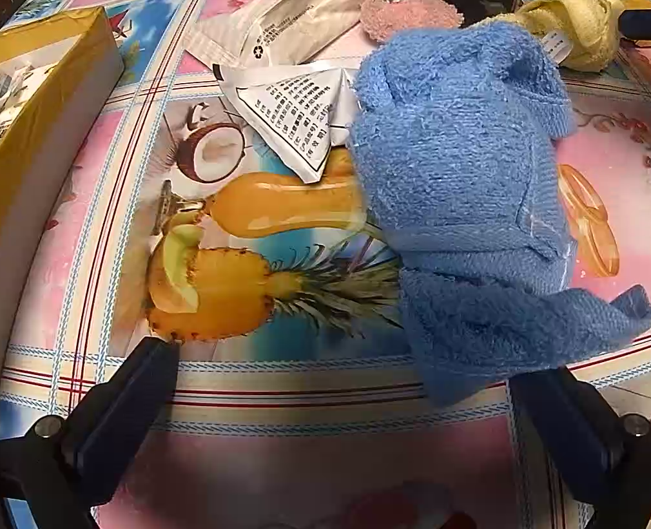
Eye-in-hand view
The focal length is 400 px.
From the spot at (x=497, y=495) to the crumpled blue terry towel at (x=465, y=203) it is 3.3 in.
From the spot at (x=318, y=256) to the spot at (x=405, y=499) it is 3.2 in.
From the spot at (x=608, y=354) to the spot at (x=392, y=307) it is 3.1 in.
